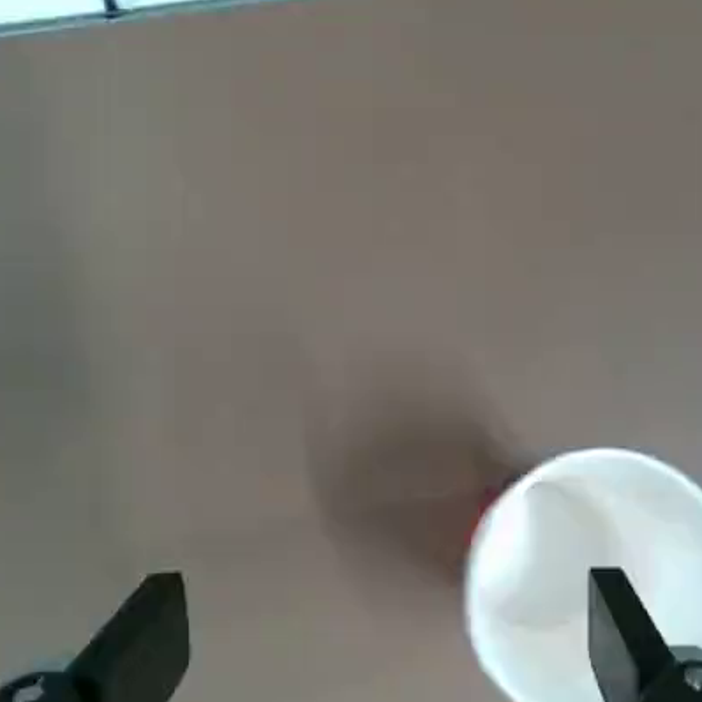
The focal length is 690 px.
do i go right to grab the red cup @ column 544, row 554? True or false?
True
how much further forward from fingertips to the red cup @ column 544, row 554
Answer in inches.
The red cup @ column 544, row 554 is 3.8 in ahead.
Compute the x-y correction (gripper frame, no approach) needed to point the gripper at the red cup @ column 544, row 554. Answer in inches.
Shift 2.0 in right and 1.5 in down.
